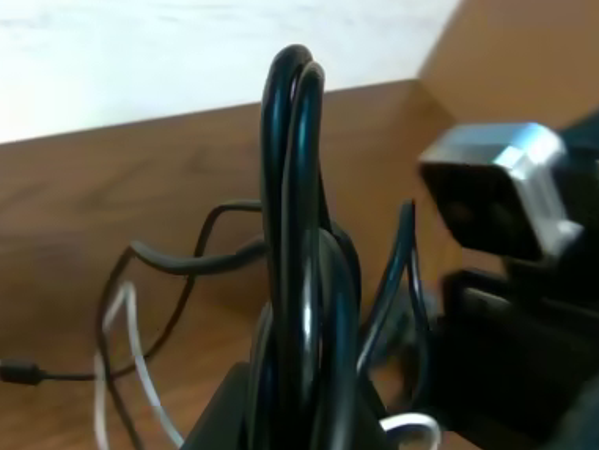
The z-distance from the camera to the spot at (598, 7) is 72.8 centimetres.
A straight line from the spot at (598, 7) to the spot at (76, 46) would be 70.4 centimetres long.
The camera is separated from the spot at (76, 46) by 50.0 centimetres.
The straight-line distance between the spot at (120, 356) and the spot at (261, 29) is 42.7 centimetres.
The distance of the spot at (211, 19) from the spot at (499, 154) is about 50.0 centimetres.
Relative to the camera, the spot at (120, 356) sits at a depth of 43.4 centimetres.
